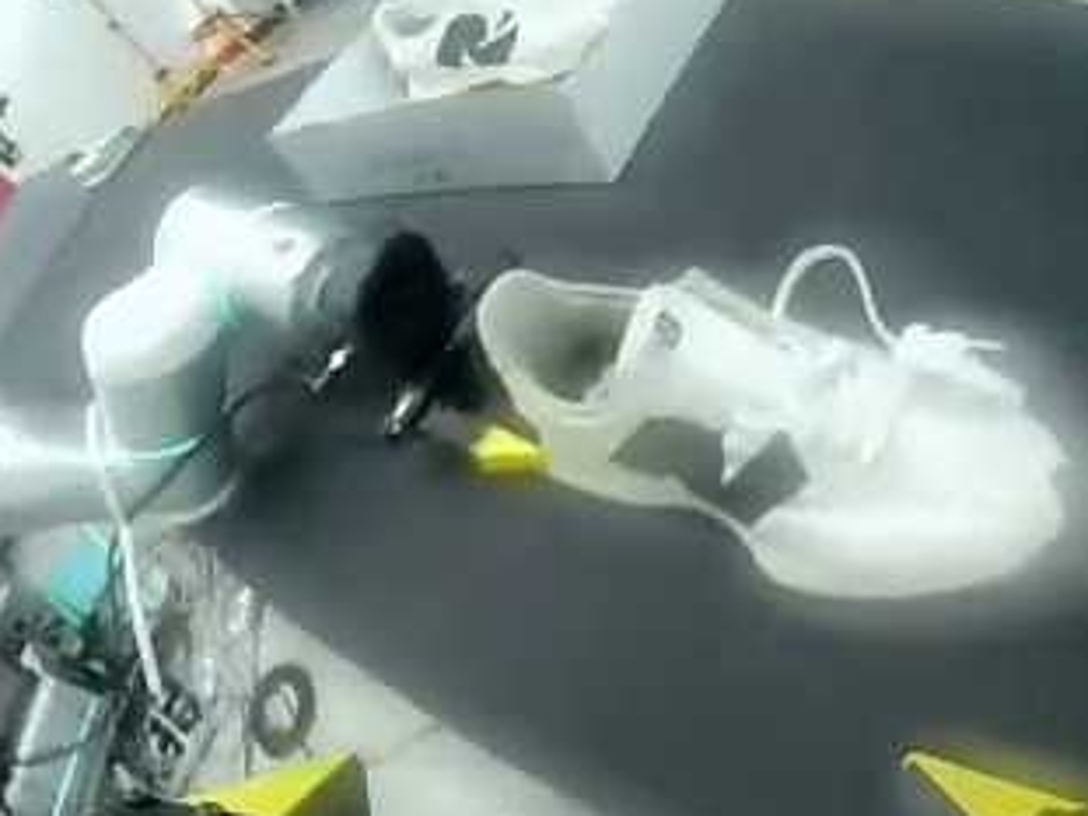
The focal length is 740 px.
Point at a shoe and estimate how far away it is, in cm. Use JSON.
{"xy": [774, 439], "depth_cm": 30.3}
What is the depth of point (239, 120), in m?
0.977
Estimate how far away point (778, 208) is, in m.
0.458
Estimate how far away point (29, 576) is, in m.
2.110
